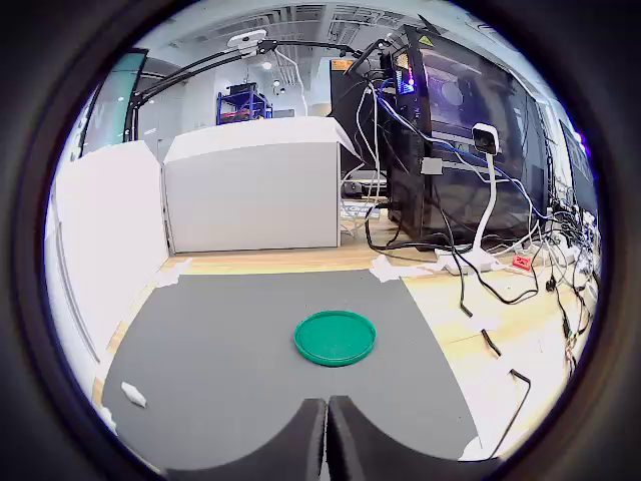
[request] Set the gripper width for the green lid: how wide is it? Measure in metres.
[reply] 0.085 m
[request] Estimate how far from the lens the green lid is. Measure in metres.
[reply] 0.286 m
